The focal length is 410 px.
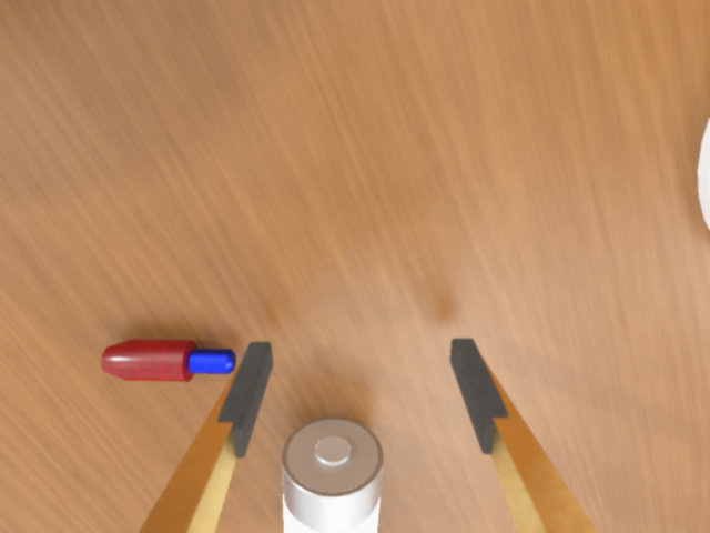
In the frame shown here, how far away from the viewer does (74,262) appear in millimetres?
127

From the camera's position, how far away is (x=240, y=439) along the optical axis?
0.093 meters

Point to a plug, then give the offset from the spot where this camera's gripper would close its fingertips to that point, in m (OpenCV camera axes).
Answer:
(164, 360), offset (-0.060, 0.003, 0.000)

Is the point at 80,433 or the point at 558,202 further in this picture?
the point at 80,433

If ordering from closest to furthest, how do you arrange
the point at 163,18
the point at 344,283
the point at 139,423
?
the point at 163,18 < the point at 344,283 < the point at 139,423

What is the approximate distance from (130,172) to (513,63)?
10.8cm

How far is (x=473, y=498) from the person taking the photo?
0.541 ft

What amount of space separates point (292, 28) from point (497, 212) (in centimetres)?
7.5

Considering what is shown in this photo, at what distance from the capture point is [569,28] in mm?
103

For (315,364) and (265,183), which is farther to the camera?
(315,364)

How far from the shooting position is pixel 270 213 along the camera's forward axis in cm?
12.1

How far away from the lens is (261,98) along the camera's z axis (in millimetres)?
110

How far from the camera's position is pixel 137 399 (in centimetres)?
14.7

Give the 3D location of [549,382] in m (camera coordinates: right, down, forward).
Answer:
(0.068, 0.041, 0.144)

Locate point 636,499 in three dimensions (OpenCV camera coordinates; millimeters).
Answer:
(113, 93, 165)

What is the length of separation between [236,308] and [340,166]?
0.185 ft

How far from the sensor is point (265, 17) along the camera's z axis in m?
0.103

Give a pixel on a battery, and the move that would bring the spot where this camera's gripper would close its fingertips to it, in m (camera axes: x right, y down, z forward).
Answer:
(332, 478), offset (-0.009, 0.038, -0.001)

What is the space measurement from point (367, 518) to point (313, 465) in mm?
24
